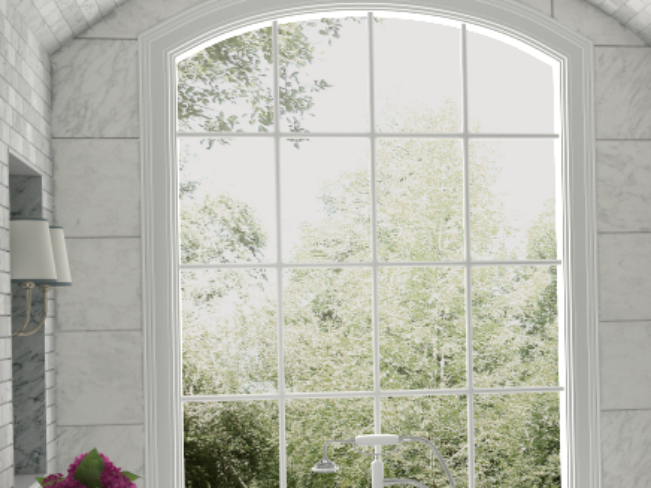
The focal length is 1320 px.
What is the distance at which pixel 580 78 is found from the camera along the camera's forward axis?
5.39 metres

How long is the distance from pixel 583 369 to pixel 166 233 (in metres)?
1.76

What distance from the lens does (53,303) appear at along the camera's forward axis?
5.17 m

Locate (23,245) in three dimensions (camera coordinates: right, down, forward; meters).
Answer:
(-0.96, 0.01, 4.35)

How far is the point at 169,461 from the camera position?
5.21 meters

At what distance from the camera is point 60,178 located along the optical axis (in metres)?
5.25

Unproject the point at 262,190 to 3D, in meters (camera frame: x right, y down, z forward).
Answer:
(-0.49, -0.41, 10.41)

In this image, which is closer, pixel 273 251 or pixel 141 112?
pixel 141 112

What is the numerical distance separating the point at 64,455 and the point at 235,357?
514cm

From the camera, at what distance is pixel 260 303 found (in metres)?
10.4

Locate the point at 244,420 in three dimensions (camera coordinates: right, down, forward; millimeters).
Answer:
(-627, 1367, 10297)

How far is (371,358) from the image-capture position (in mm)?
10384

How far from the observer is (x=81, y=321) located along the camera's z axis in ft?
17.1

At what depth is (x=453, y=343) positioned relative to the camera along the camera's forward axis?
10.4 metres

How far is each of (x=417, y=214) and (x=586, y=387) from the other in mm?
5224

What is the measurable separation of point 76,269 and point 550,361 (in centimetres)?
597

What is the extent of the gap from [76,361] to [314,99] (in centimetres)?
556

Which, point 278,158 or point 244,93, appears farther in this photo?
point 244,93

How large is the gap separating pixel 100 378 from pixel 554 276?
5.95 meters

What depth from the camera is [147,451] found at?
5201mm
